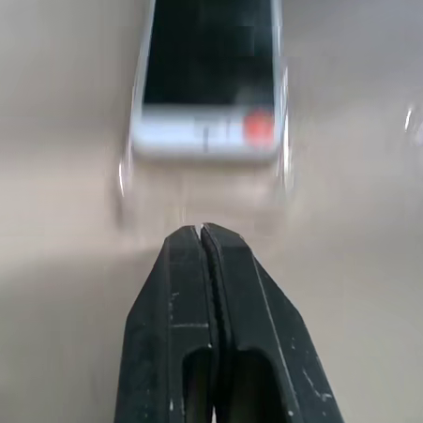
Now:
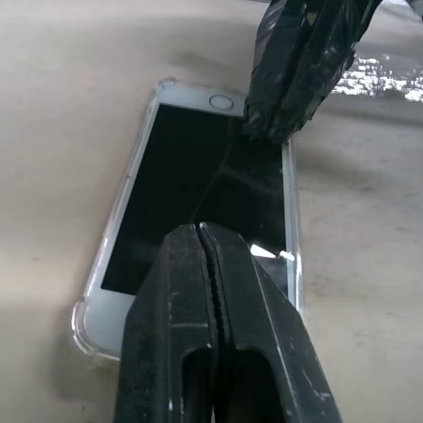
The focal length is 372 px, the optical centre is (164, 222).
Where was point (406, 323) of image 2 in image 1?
[367, 157]
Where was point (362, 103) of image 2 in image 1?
out of view
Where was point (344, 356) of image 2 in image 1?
[319, 190]
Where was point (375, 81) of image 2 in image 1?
out of view
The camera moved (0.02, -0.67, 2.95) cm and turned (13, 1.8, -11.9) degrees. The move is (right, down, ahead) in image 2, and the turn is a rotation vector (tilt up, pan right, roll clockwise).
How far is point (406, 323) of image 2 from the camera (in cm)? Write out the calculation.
Match in image 1: (367, 157)
Lens distortion: too large to triangulate
Depth by eye ≈ 10.0 cm
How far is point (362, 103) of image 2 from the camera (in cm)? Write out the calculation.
Match in image 1: out of view, so can't triangulate
Depth by eye ≈ 16.9 cm
